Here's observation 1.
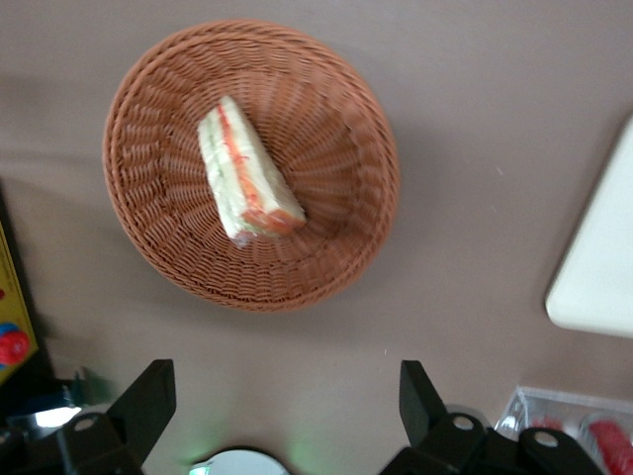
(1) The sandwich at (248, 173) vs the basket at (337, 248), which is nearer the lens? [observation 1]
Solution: sandwich
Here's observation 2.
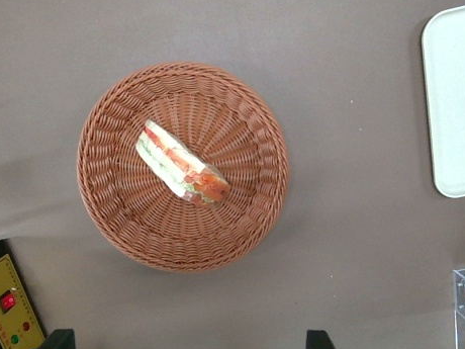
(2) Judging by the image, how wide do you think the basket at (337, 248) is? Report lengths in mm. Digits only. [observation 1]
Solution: 285
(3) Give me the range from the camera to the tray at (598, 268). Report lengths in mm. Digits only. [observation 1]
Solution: 444
